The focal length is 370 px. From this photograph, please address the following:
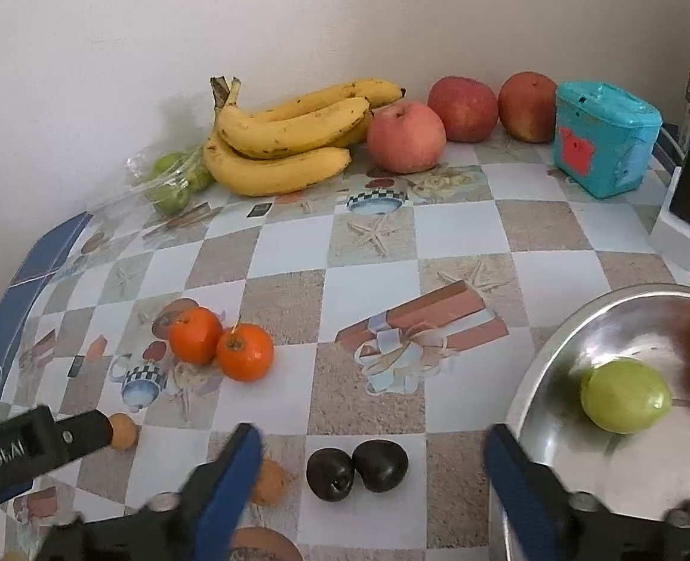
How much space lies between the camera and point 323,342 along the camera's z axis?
0.757 ft

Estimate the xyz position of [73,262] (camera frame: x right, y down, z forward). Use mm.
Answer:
(-399, -43, 432)

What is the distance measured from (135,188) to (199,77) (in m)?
0.173

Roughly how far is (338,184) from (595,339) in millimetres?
263

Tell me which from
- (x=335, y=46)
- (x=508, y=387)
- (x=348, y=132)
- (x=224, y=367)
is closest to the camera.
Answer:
(x=508, y=387)

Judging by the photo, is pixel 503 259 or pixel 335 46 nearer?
pixel 503 259

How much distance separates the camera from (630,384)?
0.129 m

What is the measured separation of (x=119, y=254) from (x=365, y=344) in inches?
13.19

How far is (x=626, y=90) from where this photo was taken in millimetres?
328

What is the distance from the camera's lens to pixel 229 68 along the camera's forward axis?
1.304 feet

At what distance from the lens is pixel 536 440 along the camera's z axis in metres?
0.144

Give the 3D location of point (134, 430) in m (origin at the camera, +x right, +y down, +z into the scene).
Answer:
(-0.153, 0.100, 0.213)

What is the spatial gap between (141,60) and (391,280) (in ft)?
1.529

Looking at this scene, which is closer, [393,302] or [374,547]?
[374,547]

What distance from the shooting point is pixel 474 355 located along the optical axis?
0.647ft

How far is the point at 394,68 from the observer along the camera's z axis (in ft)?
1.255

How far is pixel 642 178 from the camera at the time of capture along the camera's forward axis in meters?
0.248

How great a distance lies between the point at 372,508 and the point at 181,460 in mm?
128

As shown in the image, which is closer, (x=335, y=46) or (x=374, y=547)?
(x=374, y=547)

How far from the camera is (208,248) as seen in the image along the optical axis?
1.085 feet

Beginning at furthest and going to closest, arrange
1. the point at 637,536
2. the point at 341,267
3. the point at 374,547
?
the point at 341,267
the point at 374,547
the point at 637,536

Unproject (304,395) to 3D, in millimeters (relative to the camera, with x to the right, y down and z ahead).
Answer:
(-25, 68, 209)

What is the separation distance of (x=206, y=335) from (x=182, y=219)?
0.706 ft
